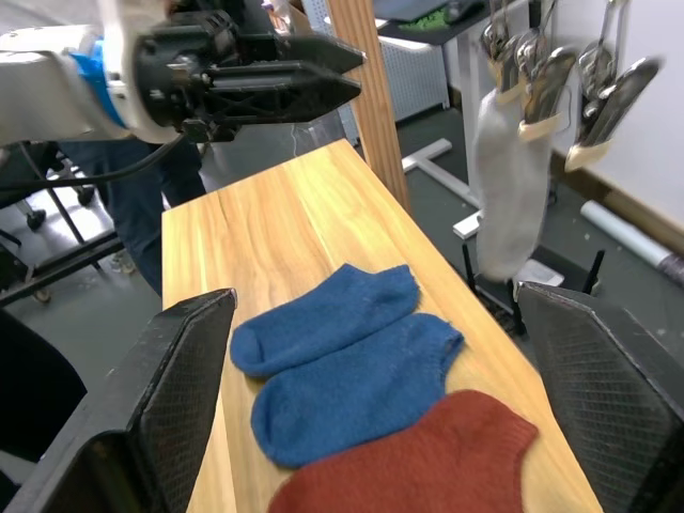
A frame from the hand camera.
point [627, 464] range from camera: 0.066 metres
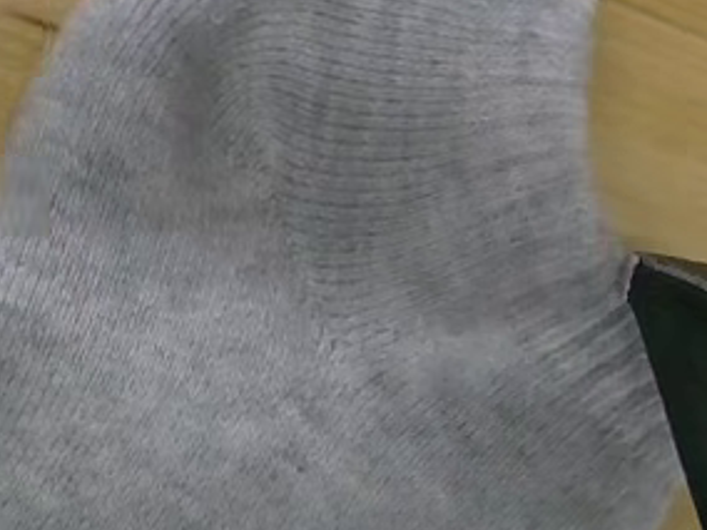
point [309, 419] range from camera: 0.101 metres
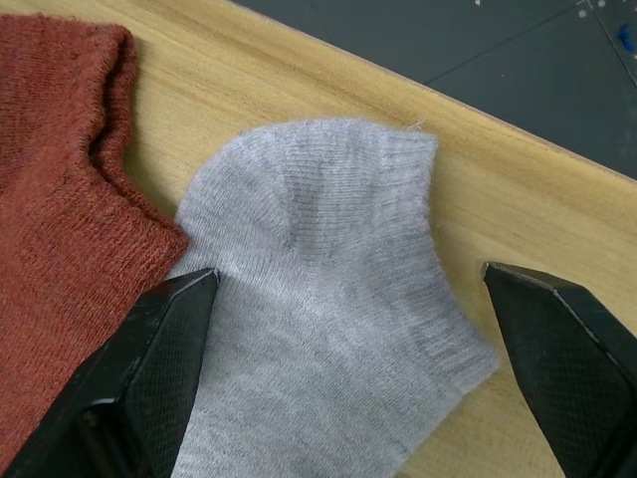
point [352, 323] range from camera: 0.097 metres
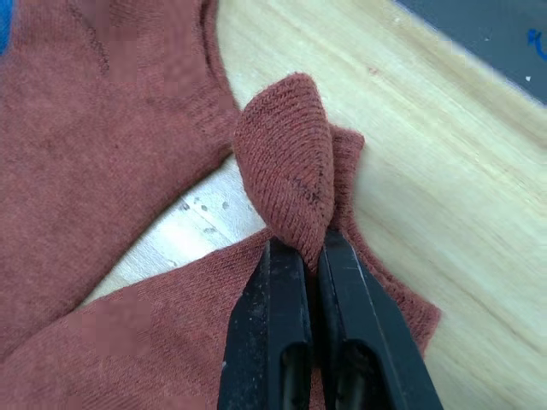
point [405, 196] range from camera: 0.111 metres
